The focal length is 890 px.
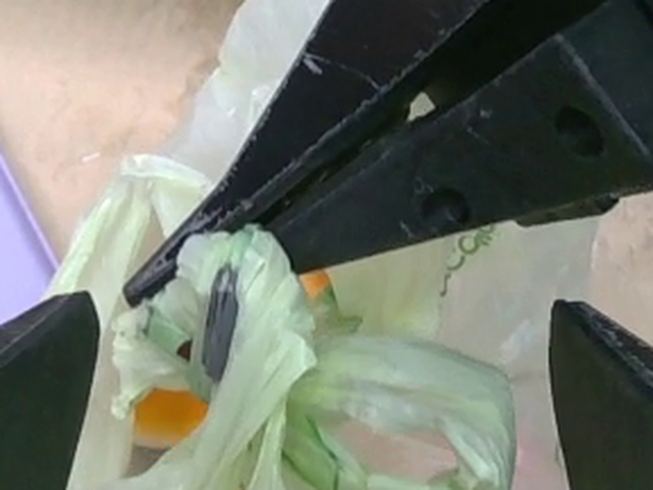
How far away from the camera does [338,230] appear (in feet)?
0.51

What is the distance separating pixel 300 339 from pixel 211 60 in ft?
1.09

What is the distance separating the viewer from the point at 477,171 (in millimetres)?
134

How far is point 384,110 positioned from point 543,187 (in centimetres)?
3.0

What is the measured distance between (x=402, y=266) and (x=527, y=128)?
0.364 feet

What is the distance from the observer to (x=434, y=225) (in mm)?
145

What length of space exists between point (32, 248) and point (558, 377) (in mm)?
323

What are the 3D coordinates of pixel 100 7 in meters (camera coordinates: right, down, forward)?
(-0.120, -0.127, 0.468)

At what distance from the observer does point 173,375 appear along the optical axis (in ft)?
0.59

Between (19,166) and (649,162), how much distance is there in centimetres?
37.3

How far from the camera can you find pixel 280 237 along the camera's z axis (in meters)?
0.16

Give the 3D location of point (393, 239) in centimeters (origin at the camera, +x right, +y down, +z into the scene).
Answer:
(1.1, -0.1, 15.0)

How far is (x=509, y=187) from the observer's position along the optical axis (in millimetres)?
131

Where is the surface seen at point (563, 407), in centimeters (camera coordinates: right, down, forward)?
(3.5, 2.4, 13.3)

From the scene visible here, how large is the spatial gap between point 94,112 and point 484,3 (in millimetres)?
357

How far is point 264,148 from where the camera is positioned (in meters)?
0.15

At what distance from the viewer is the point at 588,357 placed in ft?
0.40

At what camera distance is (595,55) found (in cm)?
10.8
